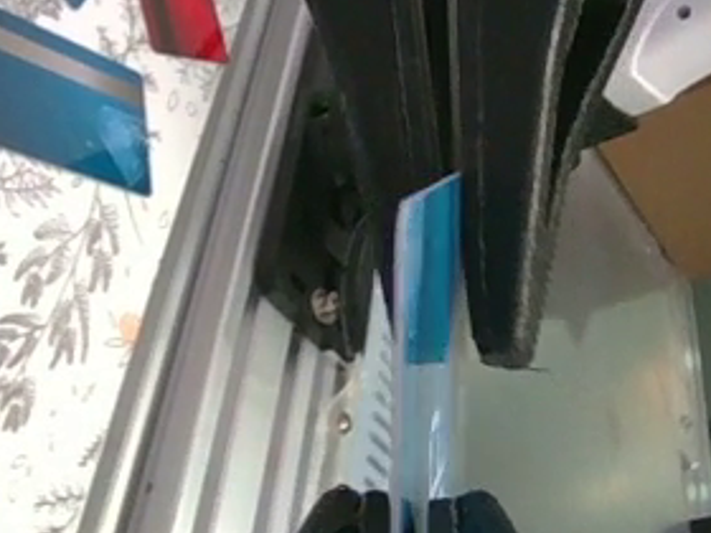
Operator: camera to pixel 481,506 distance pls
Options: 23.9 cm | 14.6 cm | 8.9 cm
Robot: 8.9 cm
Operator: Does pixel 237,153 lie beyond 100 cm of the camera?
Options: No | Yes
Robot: No
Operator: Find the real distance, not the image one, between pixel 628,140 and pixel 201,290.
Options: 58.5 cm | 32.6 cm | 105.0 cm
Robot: 58.5 cm
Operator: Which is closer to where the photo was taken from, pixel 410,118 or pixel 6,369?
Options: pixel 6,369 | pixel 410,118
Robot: pixel 410,118
